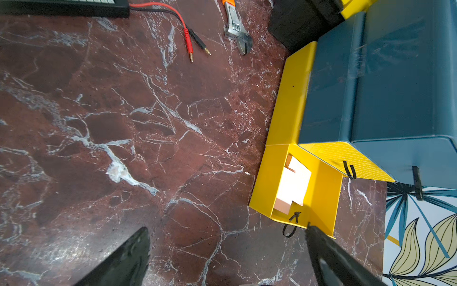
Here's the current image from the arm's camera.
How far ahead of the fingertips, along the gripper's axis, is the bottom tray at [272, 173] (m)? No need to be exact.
about 0.16 metres

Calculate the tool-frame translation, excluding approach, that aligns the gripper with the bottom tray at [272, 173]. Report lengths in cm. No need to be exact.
8 centimetres to the right; 8 centimetres down

